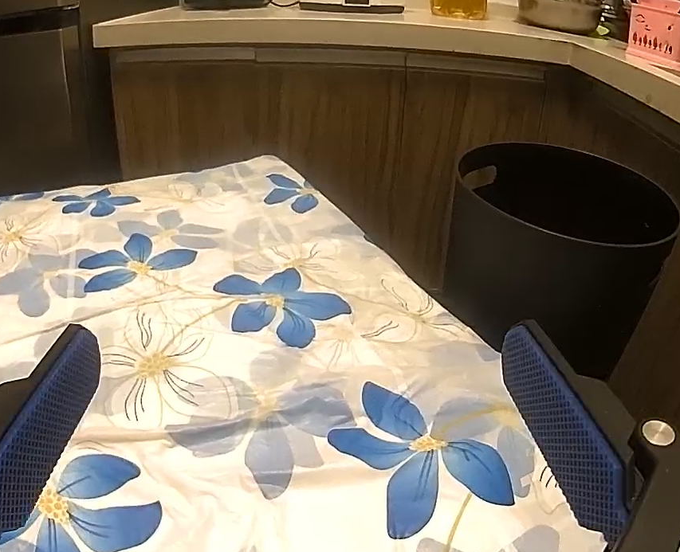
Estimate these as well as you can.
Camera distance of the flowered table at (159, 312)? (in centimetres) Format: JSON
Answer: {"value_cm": 33.8}
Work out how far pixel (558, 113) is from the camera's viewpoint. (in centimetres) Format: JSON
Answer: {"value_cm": 91.5}
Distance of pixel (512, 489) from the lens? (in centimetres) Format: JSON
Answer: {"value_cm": 24.5}
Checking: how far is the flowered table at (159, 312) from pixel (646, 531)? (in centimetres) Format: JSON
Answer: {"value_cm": 33.3}
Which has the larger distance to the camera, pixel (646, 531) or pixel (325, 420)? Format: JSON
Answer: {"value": "pixel (325, 420)"}
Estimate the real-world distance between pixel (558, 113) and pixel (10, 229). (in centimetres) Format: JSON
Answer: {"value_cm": 97.8}
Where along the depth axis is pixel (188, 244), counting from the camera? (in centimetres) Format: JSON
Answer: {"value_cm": 43.0}
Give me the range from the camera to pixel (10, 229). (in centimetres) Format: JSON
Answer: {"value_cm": 41.2}
